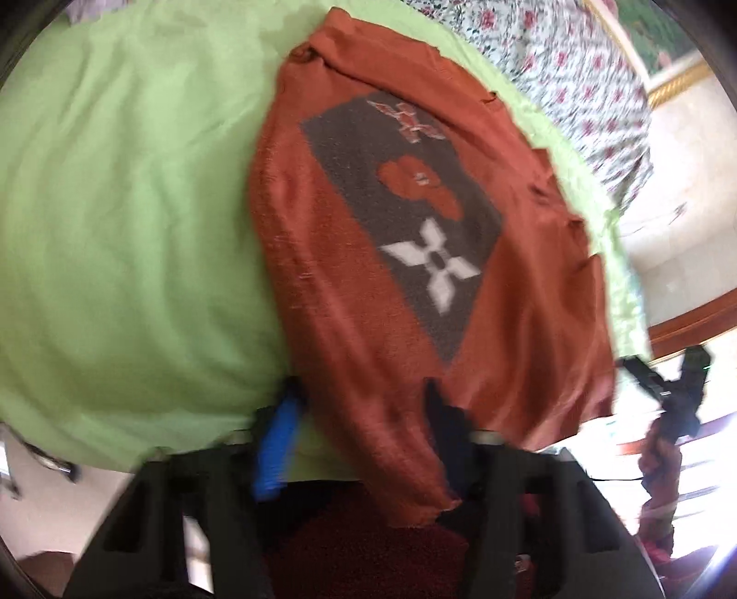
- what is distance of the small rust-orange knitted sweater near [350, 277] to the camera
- 5.4 inches
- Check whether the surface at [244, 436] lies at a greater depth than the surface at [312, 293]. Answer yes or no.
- no
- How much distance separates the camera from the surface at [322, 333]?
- 4.4 inches
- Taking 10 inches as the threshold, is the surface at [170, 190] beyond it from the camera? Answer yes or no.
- no
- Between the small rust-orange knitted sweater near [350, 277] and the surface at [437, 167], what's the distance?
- 5.4 inches
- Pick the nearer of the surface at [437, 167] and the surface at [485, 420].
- the surface at [485, 420]
